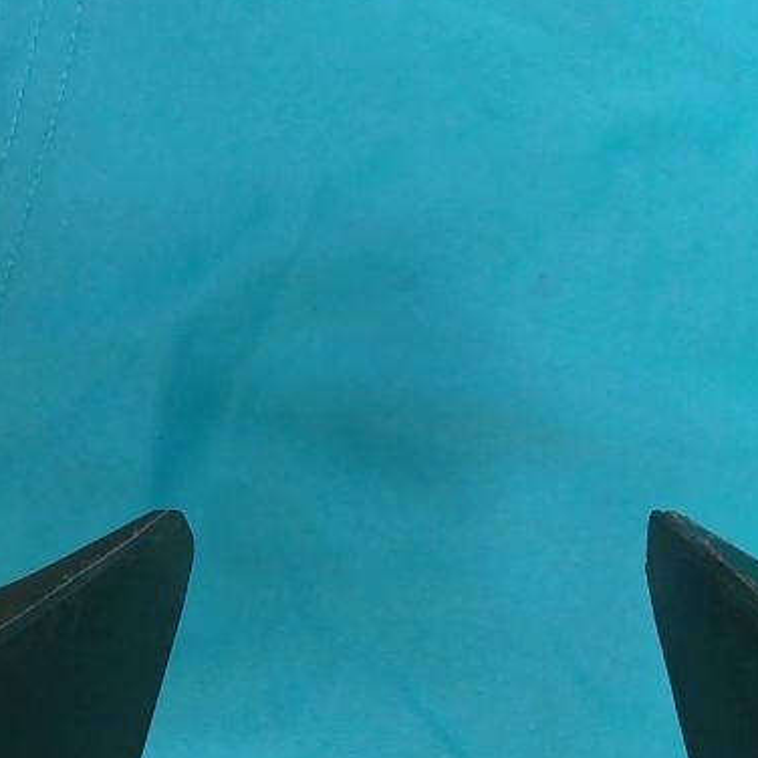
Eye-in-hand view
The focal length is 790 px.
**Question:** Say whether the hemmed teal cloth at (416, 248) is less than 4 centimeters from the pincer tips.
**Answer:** nope

